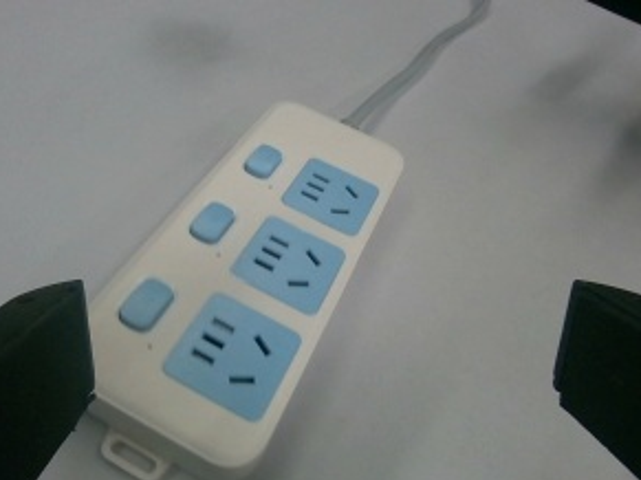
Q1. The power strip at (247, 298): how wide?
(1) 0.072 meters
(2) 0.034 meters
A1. 1

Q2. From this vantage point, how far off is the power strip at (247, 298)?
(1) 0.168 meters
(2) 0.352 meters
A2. 1

